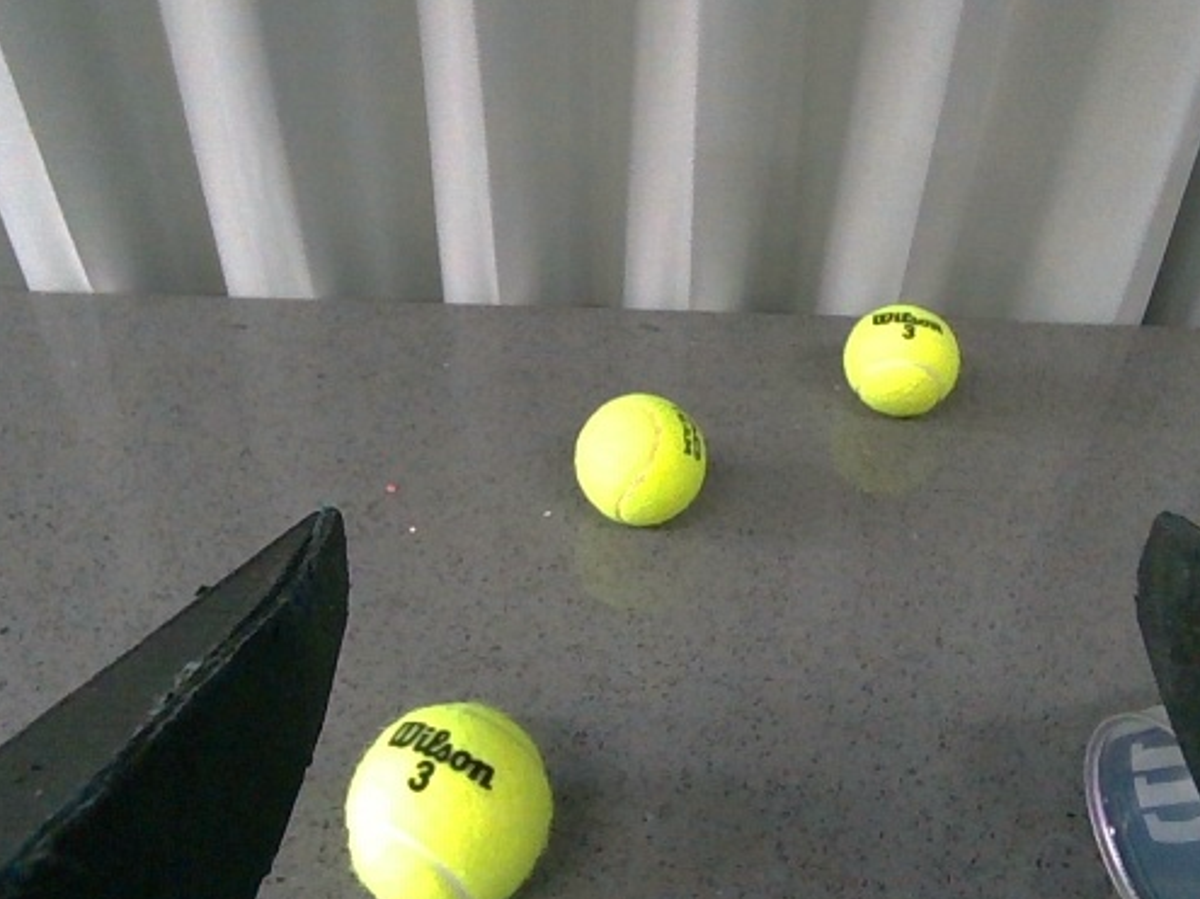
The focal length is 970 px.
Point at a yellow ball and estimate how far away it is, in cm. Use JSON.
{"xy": [449, 805], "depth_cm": 30.2}
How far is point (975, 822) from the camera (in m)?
0.370
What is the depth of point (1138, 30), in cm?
61.0
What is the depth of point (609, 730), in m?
0.396
